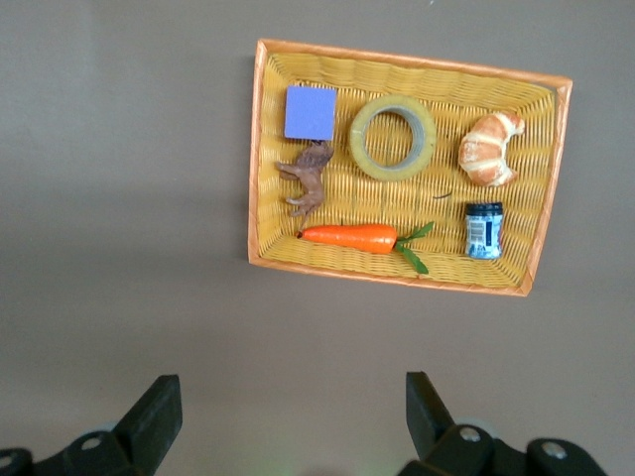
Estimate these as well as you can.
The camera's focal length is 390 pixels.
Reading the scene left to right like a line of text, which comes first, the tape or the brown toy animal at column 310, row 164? the brown toy animal
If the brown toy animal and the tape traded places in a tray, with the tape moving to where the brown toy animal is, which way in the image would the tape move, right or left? left
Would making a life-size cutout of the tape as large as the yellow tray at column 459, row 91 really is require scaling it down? no
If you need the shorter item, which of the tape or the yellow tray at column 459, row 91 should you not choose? the yellow tray
